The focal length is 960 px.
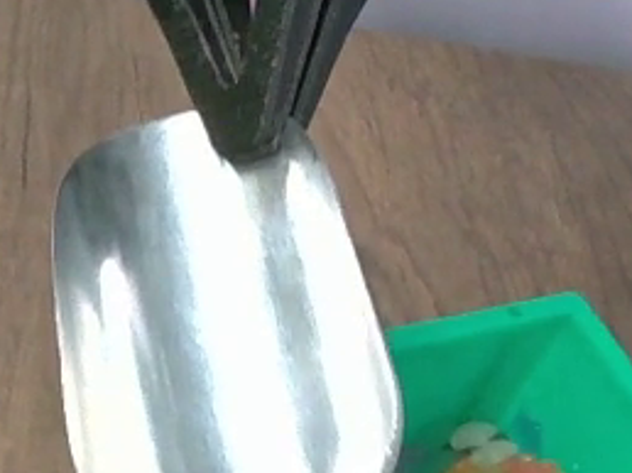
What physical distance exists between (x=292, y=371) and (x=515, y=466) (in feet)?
0.825

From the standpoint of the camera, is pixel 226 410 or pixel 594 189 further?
pixel 594 189

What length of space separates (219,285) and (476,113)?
0.460 meters

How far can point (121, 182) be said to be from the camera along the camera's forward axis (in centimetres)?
21.0

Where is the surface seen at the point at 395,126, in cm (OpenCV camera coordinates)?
(4.7, -6.4, 59.5)

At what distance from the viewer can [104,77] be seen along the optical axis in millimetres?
555

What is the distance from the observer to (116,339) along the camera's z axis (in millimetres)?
183

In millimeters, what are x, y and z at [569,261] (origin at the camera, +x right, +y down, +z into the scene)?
(141, 15, 544)

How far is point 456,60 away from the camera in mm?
670

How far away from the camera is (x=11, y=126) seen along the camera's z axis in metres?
0.504

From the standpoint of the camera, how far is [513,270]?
524 mm

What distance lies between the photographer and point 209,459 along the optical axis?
0.540 feet

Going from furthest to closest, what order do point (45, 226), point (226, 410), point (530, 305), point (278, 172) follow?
1. point (45, 226)
2. point (530, 305)
3. point (278, 172)
4. point (226, 410)

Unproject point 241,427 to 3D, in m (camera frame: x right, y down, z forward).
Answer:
(-0.013, 0.034, 0.169)

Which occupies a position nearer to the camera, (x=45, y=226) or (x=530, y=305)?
(x=530, y=305)

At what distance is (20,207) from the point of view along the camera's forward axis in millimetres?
462

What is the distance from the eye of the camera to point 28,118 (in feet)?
1.683

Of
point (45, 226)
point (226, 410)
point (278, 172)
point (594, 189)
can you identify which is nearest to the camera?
point (226, 410)

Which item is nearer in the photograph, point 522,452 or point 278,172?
point 278,172

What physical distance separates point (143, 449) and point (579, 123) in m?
0.540

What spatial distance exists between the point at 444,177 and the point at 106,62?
0.677 feet

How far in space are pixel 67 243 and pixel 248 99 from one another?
5.0 cm

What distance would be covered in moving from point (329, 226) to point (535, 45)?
62.8 centimetres
